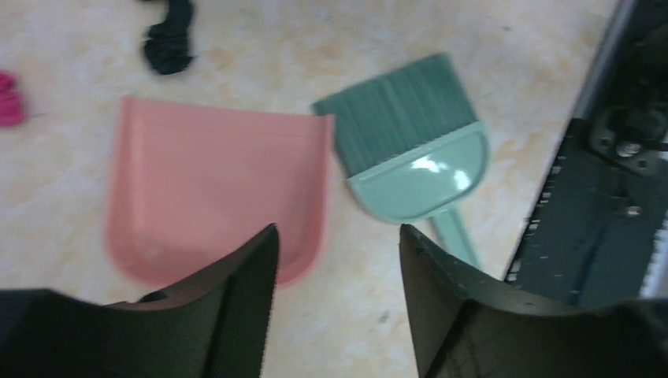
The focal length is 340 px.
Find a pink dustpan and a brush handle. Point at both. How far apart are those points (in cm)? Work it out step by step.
Pink dustpan: at (221, 171), depth ≈ 24.6 cm
Brush handle: at (446, 220), depth ≈ 27.1 cm
Offset across the image ≈ 17.5 cm
Depth offset = 27.1 − 24.6 = 2.5 cm
Distance = √(offset across the image² + depth offset²) = √(17.5² + 2.5²) = 17.7 cm
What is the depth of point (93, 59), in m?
0.236
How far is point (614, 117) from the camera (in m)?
0.290
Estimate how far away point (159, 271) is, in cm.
23.0
